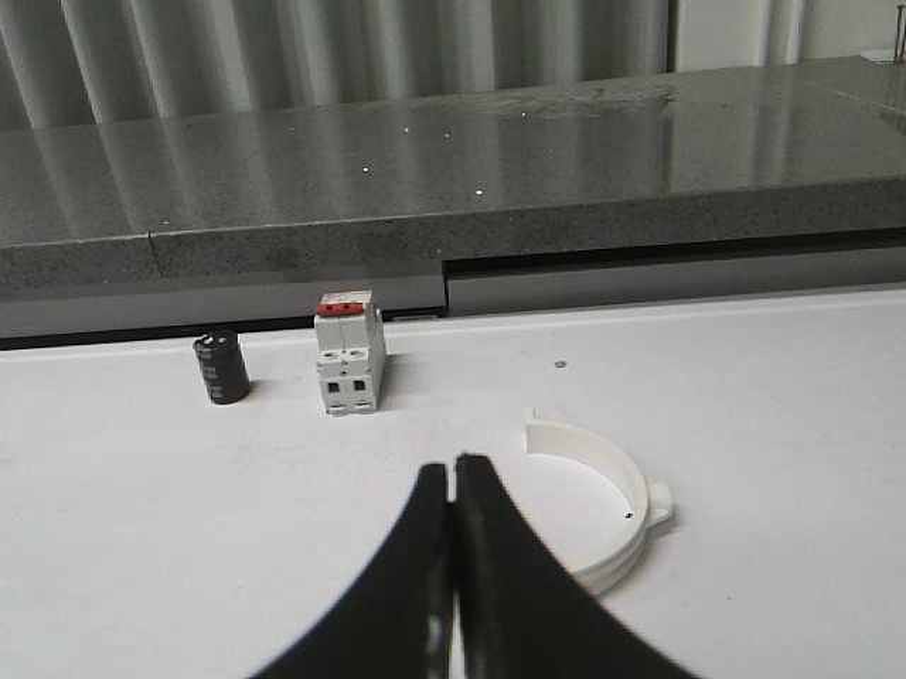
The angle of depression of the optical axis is 28°.
